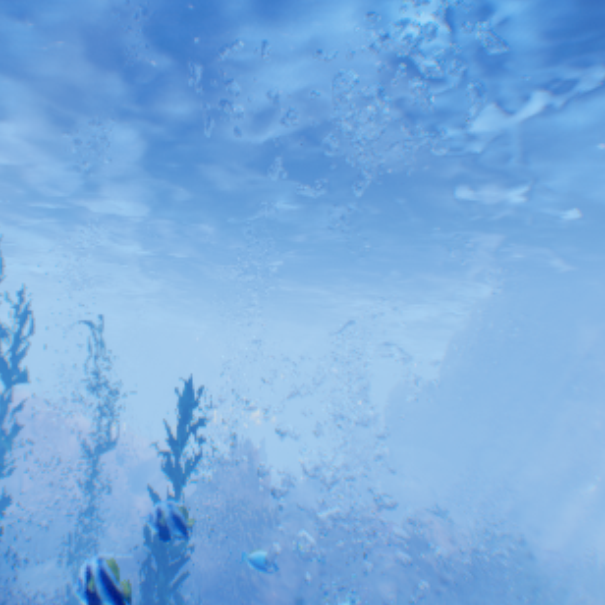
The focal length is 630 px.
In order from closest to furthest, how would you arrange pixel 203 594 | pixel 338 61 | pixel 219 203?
1. pixel 338 61
2. pixel 203 594
3. pixel 219 203

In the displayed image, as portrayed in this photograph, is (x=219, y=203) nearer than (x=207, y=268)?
Yes

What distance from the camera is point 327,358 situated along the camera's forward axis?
76.1m

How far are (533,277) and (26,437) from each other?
2250 cm

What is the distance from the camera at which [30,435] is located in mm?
23332

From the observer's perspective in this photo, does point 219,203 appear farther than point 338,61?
Yes

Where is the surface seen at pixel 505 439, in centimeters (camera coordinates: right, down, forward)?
(936, 640, 3239)

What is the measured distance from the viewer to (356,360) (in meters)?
75.2

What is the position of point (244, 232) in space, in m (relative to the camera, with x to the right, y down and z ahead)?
(-2.49, -2.89, 25.40)

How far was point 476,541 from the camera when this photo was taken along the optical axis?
74.8 ft

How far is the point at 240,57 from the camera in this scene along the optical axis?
41.4 feet

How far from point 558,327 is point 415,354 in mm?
33055

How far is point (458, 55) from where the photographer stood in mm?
12432

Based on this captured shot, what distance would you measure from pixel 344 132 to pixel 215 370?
5072 centimetres

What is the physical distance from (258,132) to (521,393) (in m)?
21.7

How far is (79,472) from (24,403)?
345cm

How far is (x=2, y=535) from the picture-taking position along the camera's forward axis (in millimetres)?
20248

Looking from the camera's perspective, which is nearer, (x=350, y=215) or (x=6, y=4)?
(x=6, y=4)

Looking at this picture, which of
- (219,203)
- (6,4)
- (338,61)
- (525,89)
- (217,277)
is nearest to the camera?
(6,4)

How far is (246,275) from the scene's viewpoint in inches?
1325

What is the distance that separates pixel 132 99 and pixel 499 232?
14.3 meters

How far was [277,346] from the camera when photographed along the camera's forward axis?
67994 mm

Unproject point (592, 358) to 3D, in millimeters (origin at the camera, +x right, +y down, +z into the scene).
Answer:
(11811, 2229, 28834)
